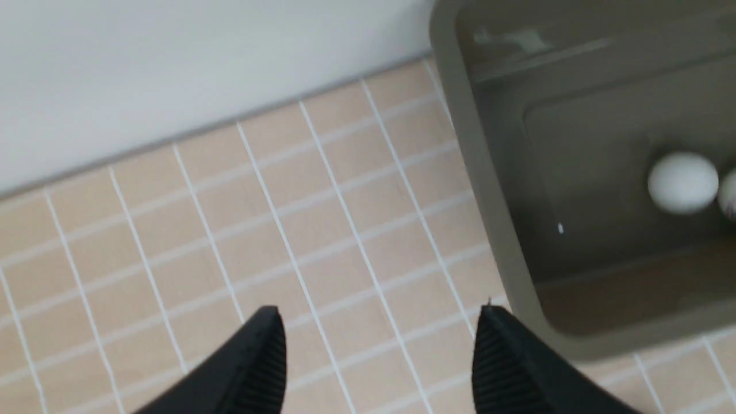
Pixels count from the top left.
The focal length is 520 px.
Input: In this image, which is closer: the surface at (211, 29) or the surface at (77, 353)?
Output: the surface at (211, 29)
Input: Give me the depth of the surface at (67, 255). Give it in centimeters. Round it. Don't use digits.
Output: thirty-six centimetres
Input: Give the depth of the surface at (350, 280) relative to the camera. Give it in centimeters. Round it. Don't use digits.
Output: thirty-five centimetres
Input: Depth of the surface at (96, 168) from the viewer? Give it in centimeters. Round it. Don't use digits.
Output: thirty-six centimetres
Input: How much distance separates the camera from the surface at (149, 365)? Give it in centimeters. Round it. Don't use digits.
Output: thirty-five centimetres
Input: Find the distance between the surface at (52, 267) and the camera. Give it in centimeters. Round it. Don't use digits.
Output: thirty-six centimetres
